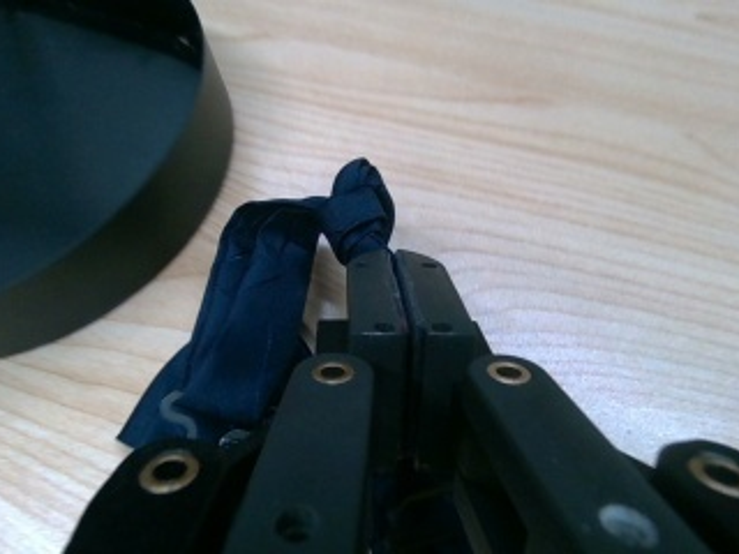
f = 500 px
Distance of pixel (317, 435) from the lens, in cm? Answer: 6.0
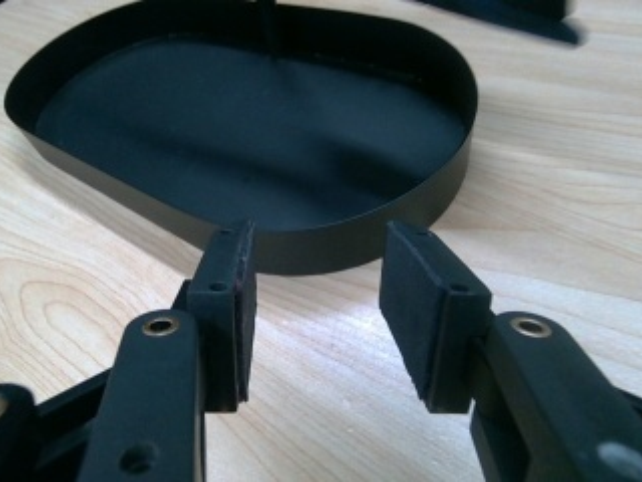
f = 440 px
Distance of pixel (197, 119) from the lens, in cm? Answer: 25.5
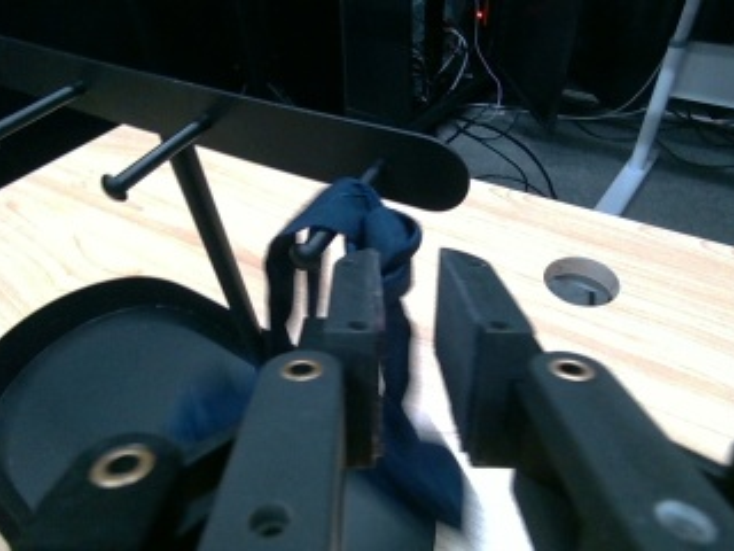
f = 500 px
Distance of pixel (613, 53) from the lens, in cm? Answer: 165.3
